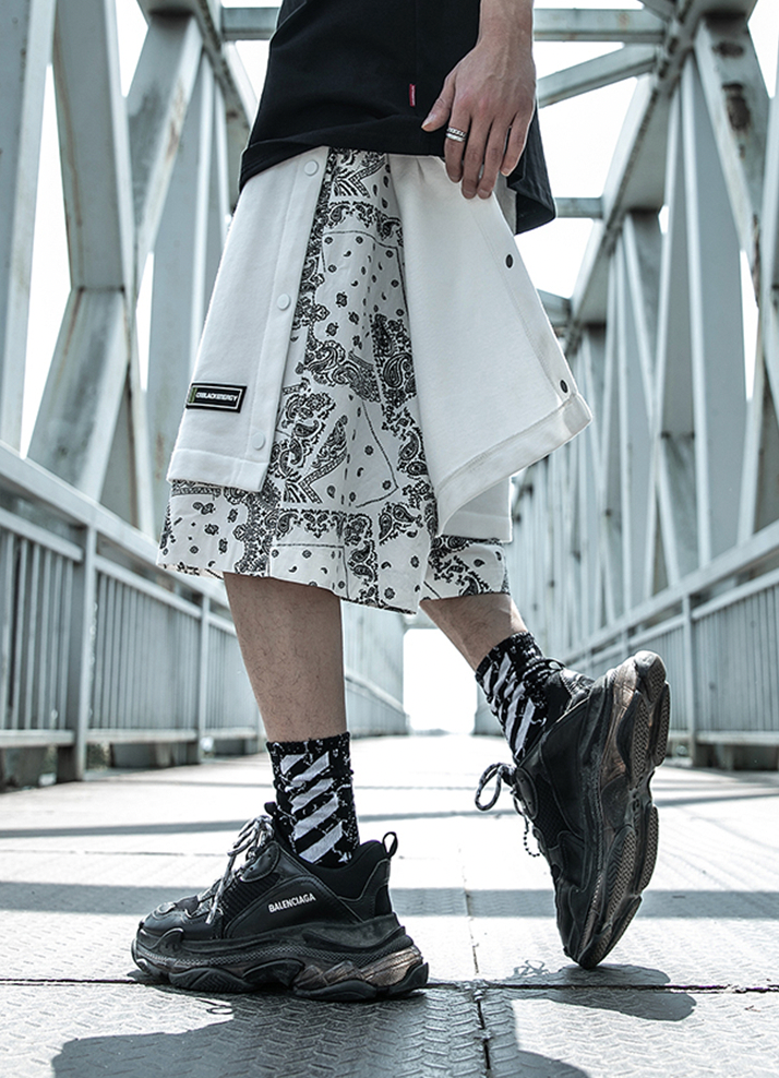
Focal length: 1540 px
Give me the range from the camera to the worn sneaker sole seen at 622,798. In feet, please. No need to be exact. 5
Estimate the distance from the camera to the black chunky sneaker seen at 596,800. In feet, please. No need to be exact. 5
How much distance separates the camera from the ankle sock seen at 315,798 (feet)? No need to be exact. 5
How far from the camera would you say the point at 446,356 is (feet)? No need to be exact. 6
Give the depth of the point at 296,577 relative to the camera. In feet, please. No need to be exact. 5
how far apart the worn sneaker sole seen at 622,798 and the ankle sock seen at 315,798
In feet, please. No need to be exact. 1
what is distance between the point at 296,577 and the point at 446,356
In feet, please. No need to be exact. 1
